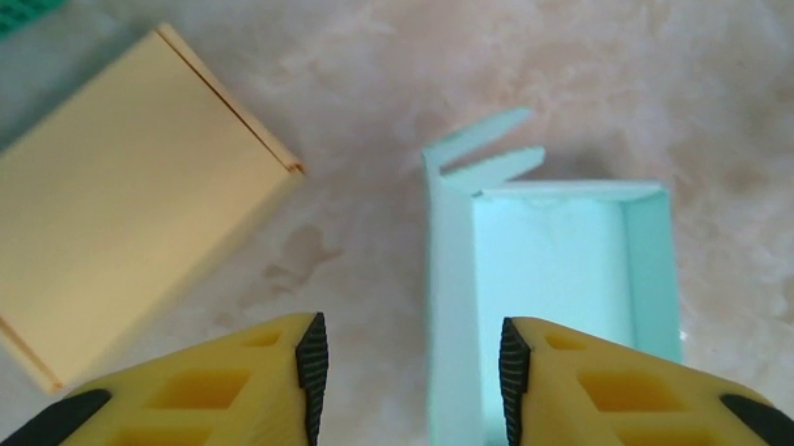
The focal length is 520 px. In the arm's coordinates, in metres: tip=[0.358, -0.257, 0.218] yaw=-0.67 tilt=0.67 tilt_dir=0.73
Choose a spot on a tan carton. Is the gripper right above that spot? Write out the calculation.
Tan carton: at (124, 226)
Spot straight below the gripper: (364, 283)
Error right in the picture ~ -0.116 m
Error up in the picture ~ 0.027 m
Picture right, in the arm's axes = (cos(yaw), sin(yaw)) = (cos(-0.67), sin(-0.67)) = (0.784, -0.621)
Picture up, in the arm's axes = (-sin(yaw), cos(yaw)) = (0.621, 0.784)
Move = error right * picture right + error up * picture up = -0.116 * (0.784, -0.621) + 0.027 * (0.621, 0.784) = (-0.074, 0.093) m
New position = tip + move = (0.358, -0.257) + (-0.074, 0.093) = (0.284, -0.164) m
Distance to move = sqrt((-0.074)**2 + 0.093**2) = 0.119 m
Lined up (within 0.02 m)? 0.119 >= 0.02, so no
